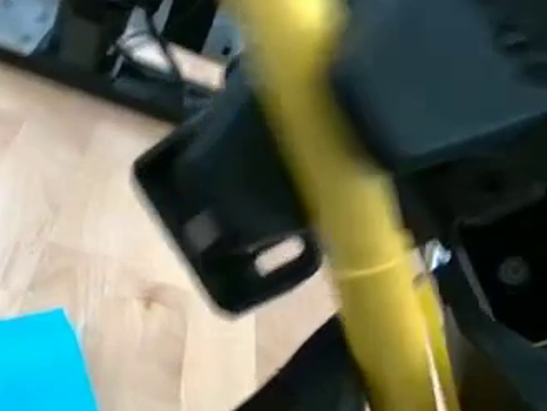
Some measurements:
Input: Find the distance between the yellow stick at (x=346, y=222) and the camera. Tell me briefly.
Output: From the viewpoint of this photo, the yellow stick at (x=346, y=222) is 3.0 inches away.
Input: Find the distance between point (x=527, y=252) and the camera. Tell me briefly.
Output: From the viewpoint of this photo, point (x=527, y=252) is 5.4 inches away.
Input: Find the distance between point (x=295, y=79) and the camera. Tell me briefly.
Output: From the viewpoint of this photo, point (x=295, y=79) is 2.8 inches away.
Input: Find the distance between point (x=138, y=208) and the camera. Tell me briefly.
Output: From the viewpoint of this photo, point (x=138, y=208) is 16.7 inches away.
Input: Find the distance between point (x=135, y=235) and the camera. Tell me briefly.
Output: From the viewpoint of this photo, point (x=135, y=235) is 15.8 inches away.
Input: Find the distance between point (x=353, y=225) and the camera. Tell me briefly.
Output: From the viewpoint of this photo, point (x=353, y=225) is 3.0 inches away.
